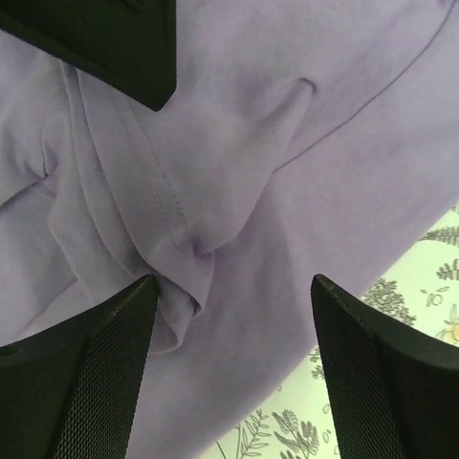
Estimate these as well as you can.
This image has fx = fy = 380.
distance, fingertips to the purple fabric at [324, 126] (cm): 9.0
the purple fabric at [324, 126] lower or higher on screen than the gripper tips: higher
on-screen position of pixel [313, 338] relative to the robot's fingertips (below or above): below
